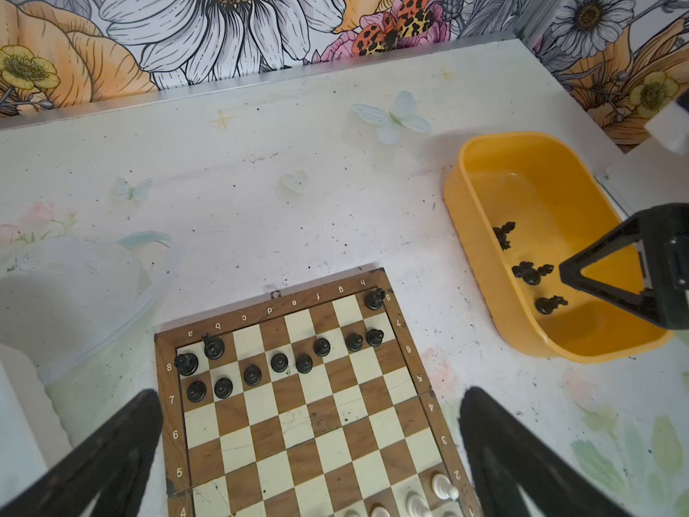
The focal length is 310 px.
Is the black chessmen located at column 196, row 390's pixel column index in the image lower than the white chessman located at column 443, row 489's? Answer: Yes.
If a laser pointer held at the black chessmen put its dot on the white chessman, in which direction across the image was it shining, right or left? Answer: Right.
